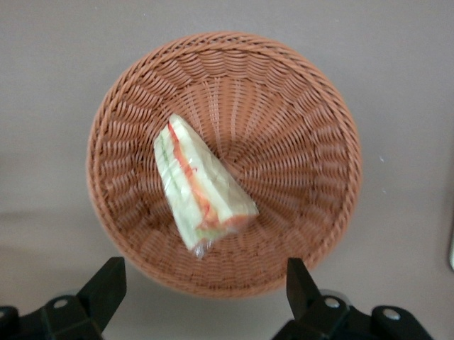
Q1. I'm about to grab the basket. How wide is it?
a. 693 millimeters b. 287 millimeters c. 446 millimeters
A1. b.

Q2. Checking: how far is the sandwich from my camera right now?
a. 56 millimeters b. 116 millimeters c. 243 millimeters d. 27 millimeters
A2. c.

